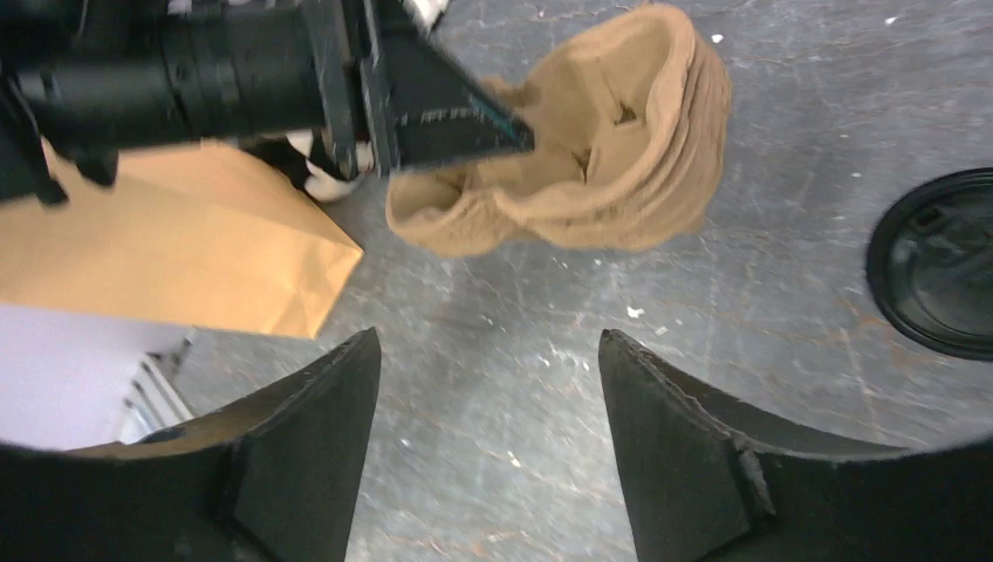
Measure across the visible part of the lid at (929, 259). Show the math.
True size ≈ 8.4 cm
Endpoints: (929, 182), (929, 348)
Size in pixels = 348 - 182 = 166 px
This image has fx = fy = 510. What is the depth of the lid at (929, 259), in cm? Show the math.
Depth = focal length · true size / size in pixels = 510 · 8.4 / 166 = 25.8 cm
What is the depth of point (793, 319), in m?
0.30
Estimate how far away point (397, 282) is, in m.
0.48
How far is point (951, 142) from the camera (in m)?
0.28
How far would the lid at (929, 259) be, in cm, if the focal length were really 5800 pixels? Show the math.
Depth = focal length · true size / size in pixels = 5800 · 8.4 / 166 = 293.5 cm
